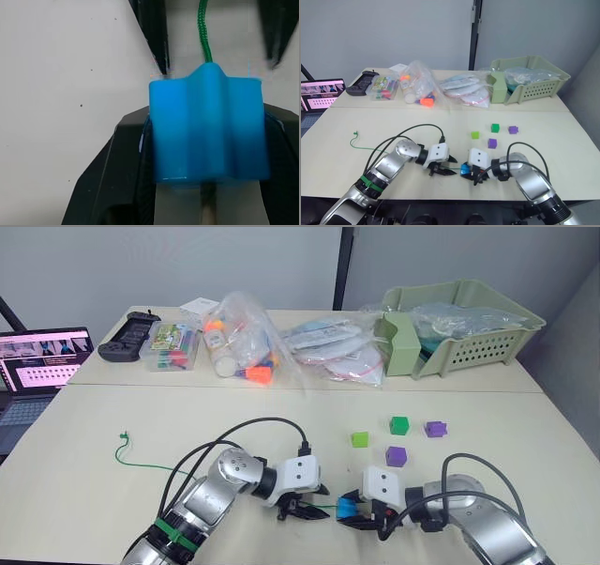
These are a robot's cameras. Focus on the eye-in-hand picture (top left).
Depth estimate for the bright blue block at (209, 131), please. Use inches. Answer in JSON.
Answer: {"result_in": 2.9}
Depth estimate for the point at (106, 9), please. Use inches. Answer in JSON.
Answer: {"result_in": 4.8}
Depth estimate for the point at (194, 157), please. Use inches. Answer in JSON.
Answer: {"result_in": 3.0}
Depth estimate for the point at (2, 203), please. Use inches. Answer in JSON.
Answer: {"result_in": 3.9}
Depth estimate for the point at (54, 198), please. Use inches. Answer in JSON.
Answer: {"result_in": 3.9}
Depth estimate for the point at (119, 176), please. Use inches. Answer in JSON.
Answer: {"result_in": 2.5}
